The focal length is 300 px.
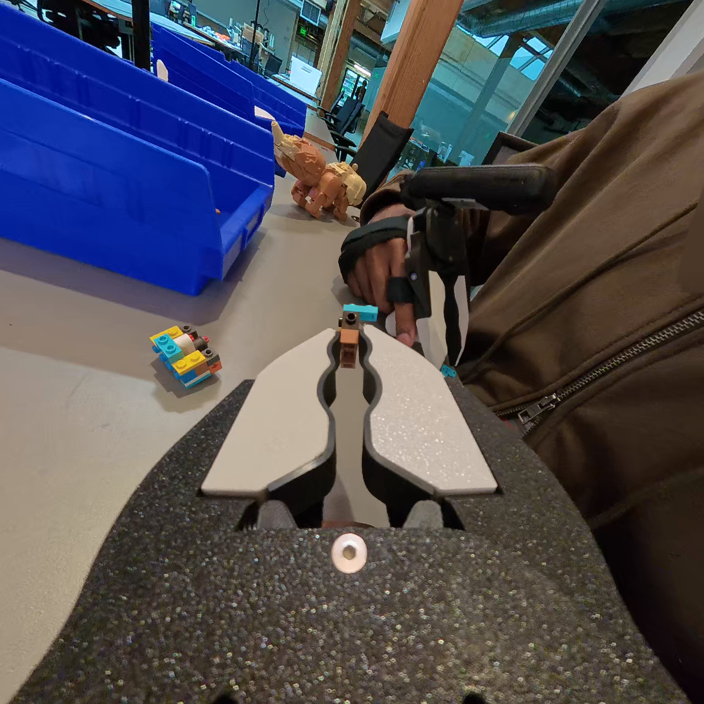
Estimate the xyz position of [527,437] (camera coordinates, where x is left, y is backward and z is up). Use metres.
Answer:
(-0.158, -0.266, -0.077)

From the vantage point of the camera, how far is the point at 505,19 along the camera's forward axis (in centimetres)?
359.9

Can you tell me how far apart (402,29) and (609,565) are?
75.83 inches

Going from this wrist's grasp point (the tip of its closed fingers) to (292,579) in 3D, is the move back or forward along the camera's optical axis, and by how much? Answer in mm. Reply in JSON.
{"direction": "back", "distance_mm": 98}

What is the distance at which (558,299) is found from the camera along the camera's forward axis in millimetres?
268

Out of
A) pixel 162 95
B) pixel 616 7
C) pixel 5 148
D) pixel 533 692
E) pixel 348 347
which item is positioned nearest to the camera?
pixel 533 692

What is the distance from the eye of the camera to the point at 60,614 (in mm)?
102

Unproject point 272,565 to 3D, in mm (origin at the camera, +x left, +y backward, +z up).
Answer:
(13, -48, -35)

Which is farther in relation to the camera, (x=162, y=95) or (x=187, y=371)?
(x=162, y=95)

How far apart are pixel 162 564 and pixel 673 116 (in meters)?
0.440

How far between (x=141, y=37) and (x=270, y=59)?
5.188m

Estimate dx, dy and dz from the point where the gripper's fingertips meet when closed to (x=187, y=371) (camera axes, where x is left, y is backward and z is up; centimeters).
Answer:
(9.4, -2.6, -2.1)

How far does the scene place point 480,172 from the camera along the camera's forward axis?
0.751ft

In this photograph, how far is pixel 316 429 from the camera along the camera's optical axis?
78mm

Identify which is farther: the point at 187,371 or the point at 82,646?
the point at 187,371

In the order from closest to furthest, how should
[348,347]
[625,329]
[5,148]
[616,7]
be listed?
[348,347] < [5,148] < [625,329] < [616,7]

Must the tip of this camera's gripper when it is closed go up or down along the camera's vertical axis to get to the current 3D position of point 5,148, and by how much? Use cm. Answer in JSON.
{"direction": "up", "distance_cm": 10.6}

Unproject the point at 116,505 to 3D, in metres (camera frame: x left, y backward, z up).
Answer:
(0.103, -0.129, -0.067)

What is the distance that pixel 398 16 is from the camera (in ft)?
15.973

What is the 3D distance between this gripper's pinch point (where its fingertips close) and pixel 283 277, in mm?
205

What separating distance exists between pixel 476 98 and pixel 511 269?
5640mm

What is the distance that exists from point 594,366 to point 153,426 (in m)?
0.301

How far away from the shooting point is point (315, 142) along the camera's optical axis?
153.9cm

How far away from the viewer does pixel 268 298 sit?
0.282 m

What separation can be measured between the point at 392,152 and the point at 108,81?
2.511 ft

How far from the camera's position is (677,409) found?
18.2 cm

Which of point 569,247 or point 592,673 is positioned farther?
point 569,247
